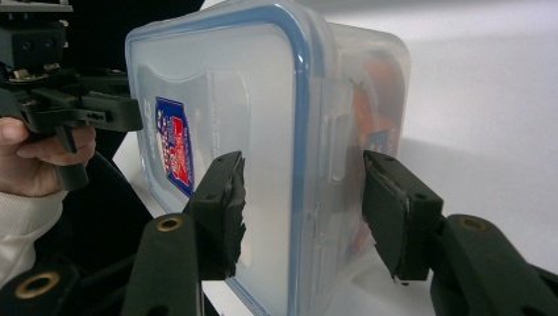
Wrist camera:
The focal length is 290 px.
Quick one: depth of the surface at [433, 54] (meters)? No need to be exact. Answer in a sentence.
The surface at [433, 54] appears at a camera distance of 0.18 m.
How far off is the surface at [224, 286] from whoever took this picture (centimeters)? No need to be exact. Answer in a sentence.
Seen from the camera, the surface at [224, 286] lies at a depth of 22 cm.
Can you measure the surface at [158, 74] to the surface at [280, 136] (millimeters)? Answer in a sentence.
A string stretched from the surface at [158, 74] to the surface at [280, 136] would measure 129 mm.
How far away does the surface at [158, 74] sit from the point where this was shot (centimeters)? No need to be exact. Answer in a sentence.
The range from the camera to the surface at [158, 74] is 18 cm.
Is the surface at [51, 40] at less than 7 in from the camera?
No
